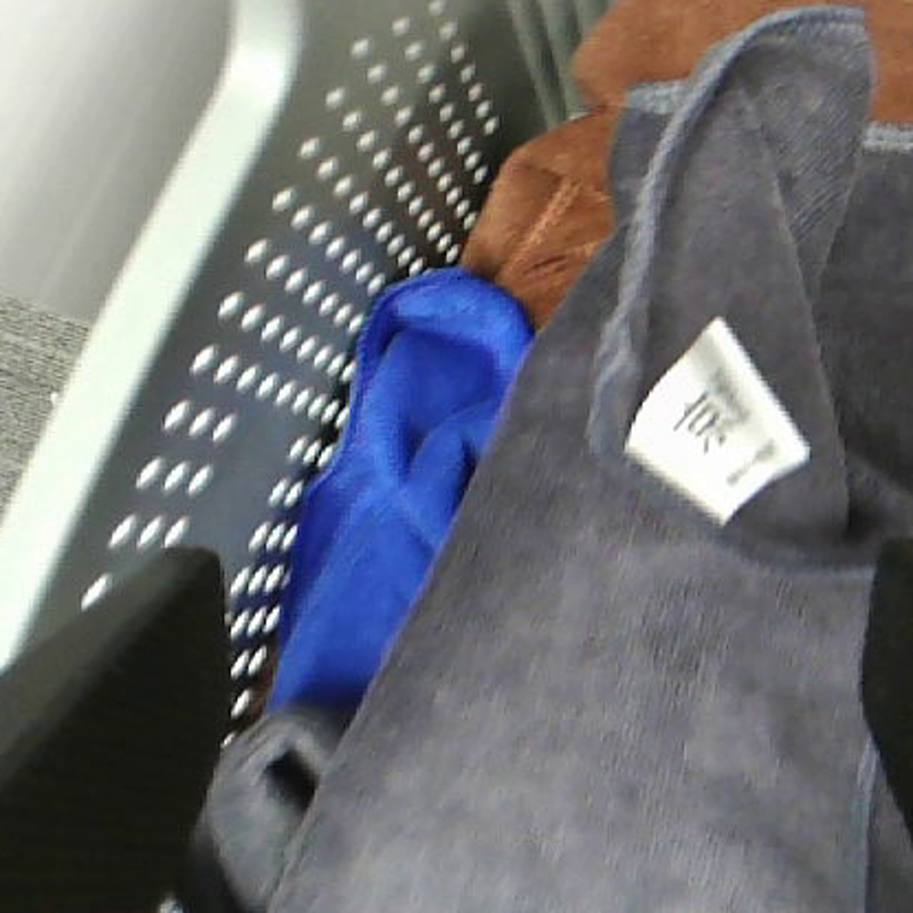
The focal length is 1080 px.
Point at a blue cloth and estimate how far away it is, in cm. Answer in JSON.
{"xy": [443, 346], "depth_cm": 26.1}
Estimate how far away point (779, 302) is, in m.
0.204
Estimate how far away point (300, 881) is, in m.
0.202
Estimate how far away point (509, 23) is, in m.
0.260
